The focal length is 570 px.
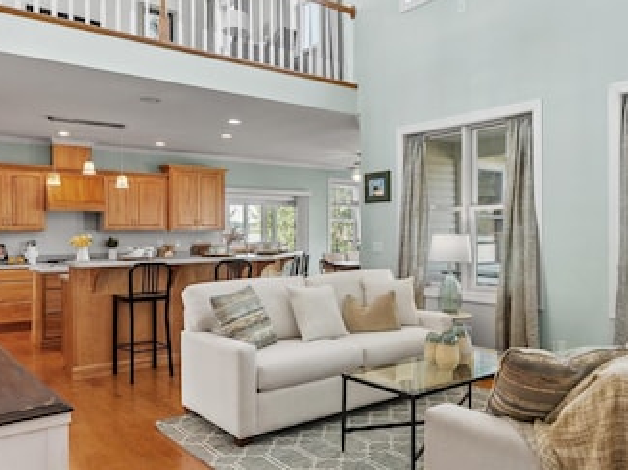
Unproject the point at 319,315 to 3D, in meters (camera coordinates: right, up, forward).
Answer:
(0.06, -0.58, 4.12)

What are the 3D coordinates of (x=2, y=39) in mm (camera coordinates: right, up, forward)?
(-2350, 1493, 4525)

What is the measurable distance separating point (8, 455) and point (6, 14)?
403 centimetres

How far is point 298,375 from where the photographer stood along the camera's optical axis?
11.8ft

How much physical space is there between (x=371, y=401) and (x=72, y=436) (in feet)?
6.36

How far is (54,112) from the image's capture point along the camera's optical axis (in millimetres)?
6751

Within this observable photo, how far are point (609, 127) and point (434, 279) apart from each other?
7.46 ft

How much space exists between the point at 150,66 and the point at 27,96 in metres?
1.66

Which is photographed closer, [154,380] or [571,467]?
[571,467]

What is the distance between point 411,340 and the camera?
13.7 feet

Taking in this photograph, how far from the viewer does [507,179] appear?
4.93 metres

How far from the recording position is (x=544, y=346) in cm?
475

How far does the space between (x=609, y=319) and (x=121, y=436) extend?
358cm

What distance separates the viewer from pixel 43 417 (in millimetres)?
1579

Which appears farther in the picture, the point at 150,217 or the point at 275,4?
the point at 150,217

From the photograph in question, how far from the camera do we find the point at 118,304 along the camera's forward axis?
17.8ft

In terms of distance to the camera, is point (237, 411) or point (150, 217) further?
point (150, 217)

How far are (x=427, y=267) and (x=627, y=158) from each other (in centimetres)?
225

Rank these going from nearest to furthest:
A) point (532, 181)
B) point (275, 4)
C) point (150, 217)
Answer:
point (532, 181) < point (275, 4) < point (150, 217)

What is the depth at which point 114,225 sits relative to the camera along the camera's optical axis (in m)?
9.08

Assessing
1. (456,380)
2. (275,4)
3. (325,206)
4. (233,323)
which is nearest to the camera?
(456,380)

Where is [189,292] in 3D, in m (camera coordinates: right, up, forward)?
(-0.86, -0.41, 4.07)

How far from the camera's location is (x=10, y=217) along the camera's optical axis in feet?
27.3
